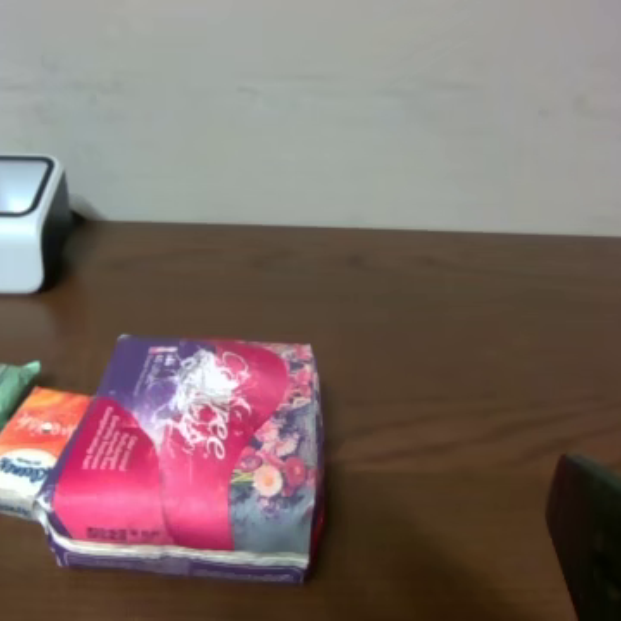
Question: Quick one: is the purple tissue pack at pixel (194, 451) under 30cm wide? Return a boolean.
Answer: true

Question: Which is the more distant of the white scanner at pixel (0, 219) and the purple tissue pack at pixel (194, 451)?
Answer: the white scanner

